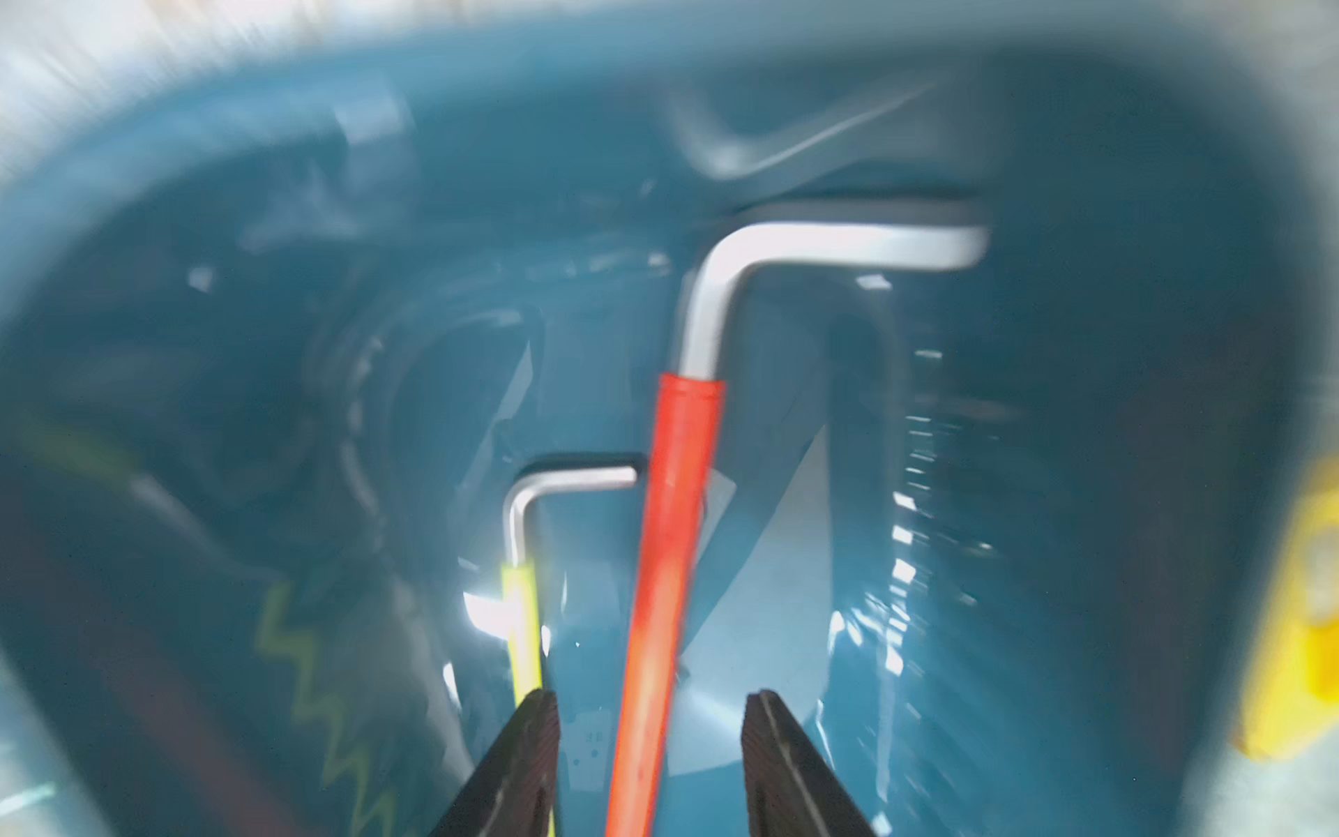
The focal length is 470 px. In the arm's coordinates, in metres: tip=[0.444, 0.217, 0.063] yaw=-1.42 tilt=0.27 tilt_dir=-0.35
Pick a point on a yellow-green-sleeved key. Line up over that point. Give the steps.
Yellow-green-sleeved key: at (524, 615)
Spot straight below the gripper: (644, 628)
Offset right in the picture: about -0.030 m
Offset up in the picture: about 0.000 m
Picture right, in the arm's axes = (cos(yaw), sin(yaw)) = (cos(-1.42), sin(-1.42)) = (0.150, -0.989)
Picture up, in the arm's axes = (-sin(yaw), cos(yaw)) = (0.989, 0.150)
Move = offset right * picture right + offset up * picture up = -0.030 * (0.150, -0.989) + 0.000 * (0.989, 0.150) = (-0.004, 0.030) m
New position = tip + move = (0.444, 0.217) + (-0.004, 0.030) = (0.440, 0.247) m
Length of the move = sqrt((-0.004)^2 + 0.030^2) = 0.030 m
Already lined up (within 0.02 m)? 0.030 >= 0.02, so no
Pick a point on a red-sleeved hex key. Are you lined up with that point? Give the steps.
Red-sleeved hex key: at (671, 552)
Spot straight below the gripper: (644, 628)
Offset right in the picture: about 0.007 m
Offset up in the picture: about 0.019 m
Picture right, in the arm's axes = (cos(yaw), sin(yaw)) = (cos(-1.42), sin(-1.42)) = (0.150, -0.989)
Picture up, in the arm's axes = (-sin(yaw), cos(yaw)) = (0.989, 0.150)
Move = offset right * picture right + offset up * picture up = 0.007 * (0.150, -0.989) + 0.019 * (0.989, 0.150) = (0.020, -0.004) m
New position = tip + move = (0.444, 0.217) + (0.020, -0.004) = (0.464, 0.213) m
Length of the move = sqrt(0.020^2 + (-0.004)^2) = 0.02040 m
Lined up (within 0.02 m)? 0.02040 >= 0.02, so no
